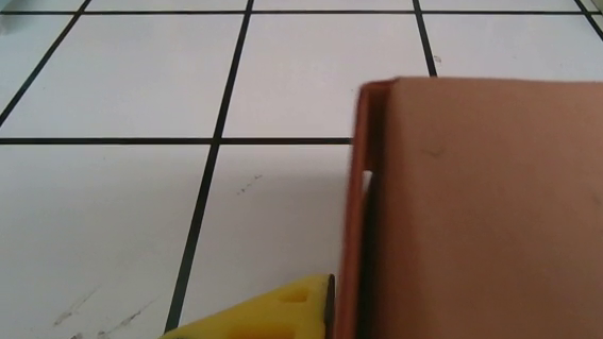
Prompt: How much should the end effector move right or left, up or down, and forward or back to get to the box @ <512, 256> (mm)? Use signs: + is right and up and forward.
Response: (23, 31, -22)

